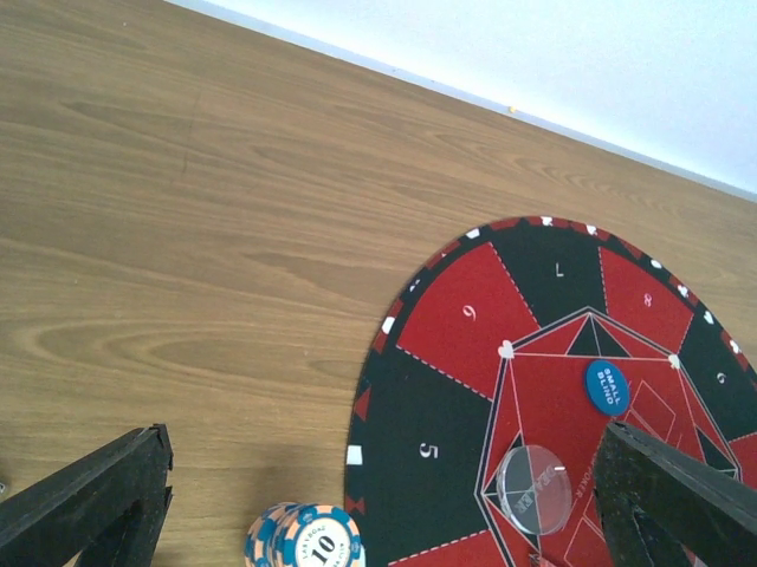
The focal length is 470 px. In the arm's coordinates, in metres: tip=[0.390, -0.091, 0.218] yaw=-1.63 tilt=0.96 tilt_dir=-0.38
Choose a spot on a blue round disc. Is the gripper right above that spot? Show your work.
Blue round disc: at (608, 390)
Spot straight below the gripper: (236, 488)
Error right in the picture ≈ 0.305 m
Error up in the picture ≈ 0.080 m
Picture right, in the arm's axes = (cos(yaw), sin(yaw)) = (cos(-1.63), sin(-1.63)) = (-0.059, -0.998)
Picture up, in the arm's axes = (-sin(yaw), cos(yaw)) = (0.998, -0.059)
Move = error right · picture right + error up · picture up = 0.305 · (-0.059, -0.998) + 0.080 · (0.998, -0.059) = (0.062, -0.309) m
Target = tip + move = (0.390, -0.091) + (0.062, -0.309) = (0.452, -0.400) m
Length of the move = √(0.062² + (-0.309)²) = 0.315 m
Lined up (within 0.02 m)? 0.315 ≥ 0.02, so no
